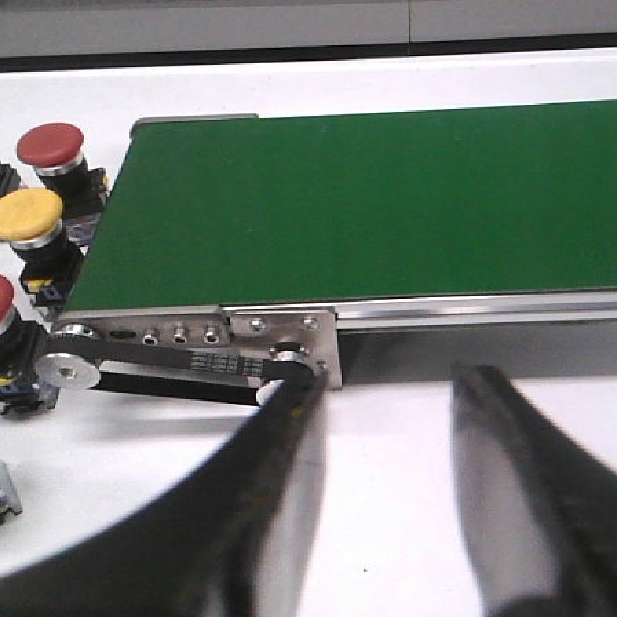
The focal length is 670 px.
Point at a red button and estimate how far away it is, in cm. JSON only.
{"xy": [51, 145], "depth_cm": 40.0}
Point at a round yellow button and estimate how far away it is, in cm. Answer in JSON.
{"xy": [26, 214], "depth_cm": 35.9}
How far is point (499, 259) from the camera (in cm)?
32.9
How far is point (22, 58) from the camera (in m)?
0.604
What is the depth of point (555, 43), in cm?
59.3
